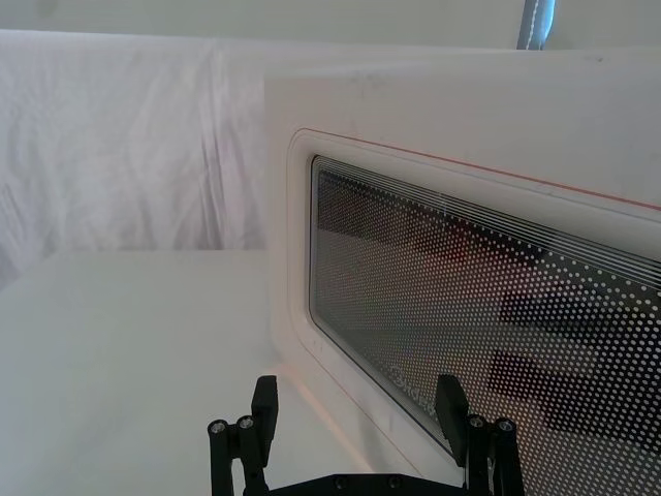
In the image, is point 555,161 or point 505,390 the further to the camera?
point 505,390

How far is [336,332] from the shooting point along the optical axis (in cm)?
29.0

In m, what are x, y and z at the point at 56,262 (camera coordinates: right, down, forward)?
(-0.385, 0.020, 0.563)

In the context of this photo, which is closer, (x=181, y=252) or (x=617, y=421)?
(x=617, y=421)

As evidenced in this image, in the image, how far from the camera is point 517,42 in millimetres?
861

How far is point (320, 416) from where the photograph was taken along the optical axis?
12.73 inches

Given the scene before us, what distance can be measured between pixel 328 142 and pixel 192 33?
701mm

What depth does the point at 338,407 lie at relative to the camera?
0.987ft

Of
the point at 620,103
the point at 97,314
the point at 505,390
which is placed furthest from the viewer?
the point at 97,314

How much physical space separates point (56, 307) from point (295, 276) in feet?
1.054

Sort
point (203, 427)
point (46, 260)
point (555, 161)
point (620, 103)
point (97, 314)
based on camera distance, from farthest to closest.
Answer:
1. point (46, 260)
2. point (97, 314)
3. point (203, 427)
4. point (555, 161)
5. point (620, 103)

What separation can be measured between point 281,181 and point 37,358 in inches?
11.53

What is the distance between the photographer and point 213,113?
2.047 feet

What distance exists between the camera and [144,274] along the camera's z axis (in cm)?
54.4

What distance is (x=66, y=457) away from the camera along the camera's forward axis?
28.4cm

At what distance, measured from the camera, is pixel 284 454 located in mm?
289

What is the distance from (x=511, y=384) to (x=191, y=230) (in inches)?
23.64

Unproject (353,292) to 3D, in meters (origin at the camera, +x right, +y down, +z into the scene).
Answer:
(0.013, 0.029, 0.265)

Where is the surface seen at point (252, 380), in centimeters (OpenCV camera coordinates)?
(-7.1, 11.6, 35.9)

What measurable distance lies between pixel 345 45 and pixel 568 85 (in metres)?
0.553

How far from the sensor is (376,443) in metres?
0.266

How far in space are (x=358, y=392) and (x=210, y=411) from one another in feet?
0.434

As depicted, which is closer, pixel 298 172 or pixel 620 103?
pixel 620 103
